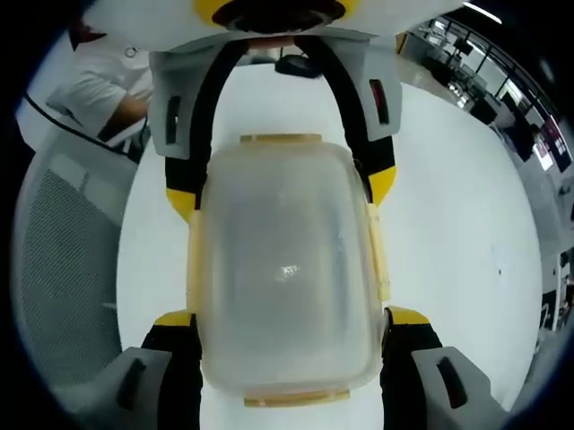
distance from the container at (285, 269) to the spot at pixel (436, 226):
20.0 cm
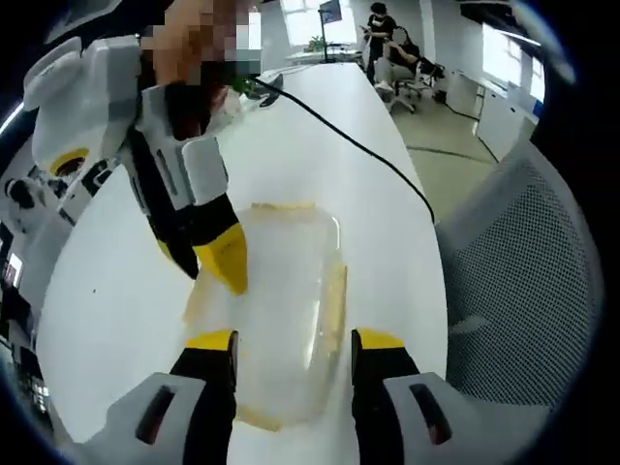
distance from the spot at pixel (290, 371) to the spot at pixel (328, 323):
6.2 cm
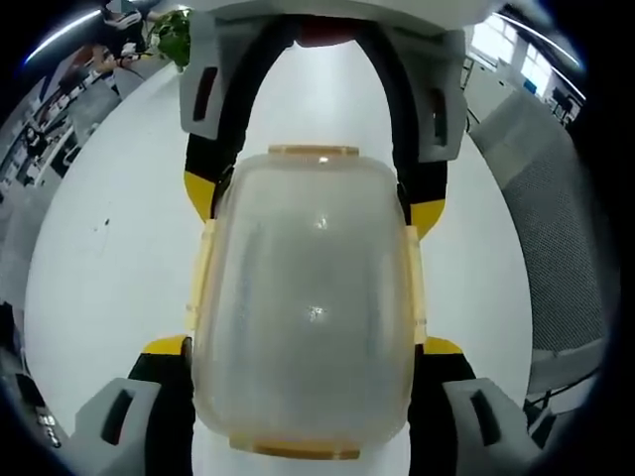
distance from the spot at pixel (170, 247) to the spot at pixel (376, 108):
34.5 cm
